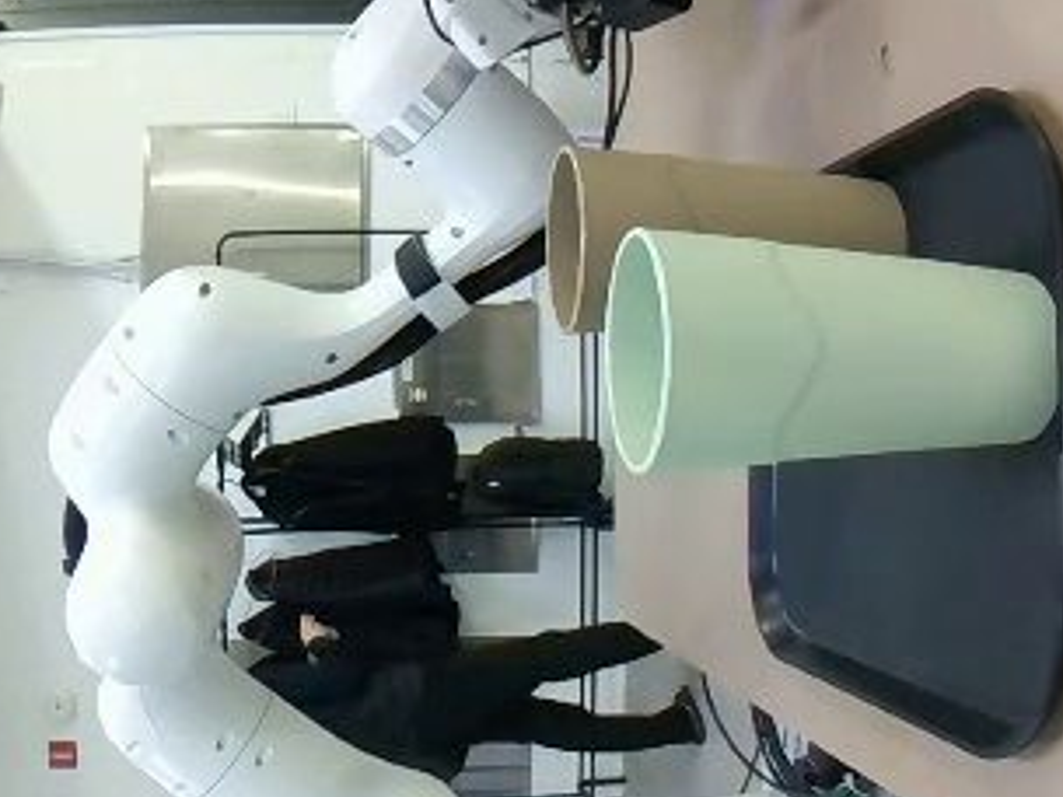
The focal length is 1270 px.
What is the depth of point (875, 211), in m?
0.54
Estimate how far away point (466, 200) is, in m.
0.79
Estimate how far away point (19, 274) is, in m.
4.47
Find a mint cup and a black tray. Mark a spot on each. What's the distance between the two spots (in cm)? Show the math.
Mint cup: at (760, 351), depth ≈ 39.8 cm
Black tray: at (907, 575), depth ≈ 55.4 cm
Offset in the image plane ≈ 14.2 cm
Depth offset = 55.4 - 39.8 = 15.6 cm
Straight-line distance = √(offset in the image plane² + depth offset²) = √(14.2² + 15.6²) = 21.1 cm
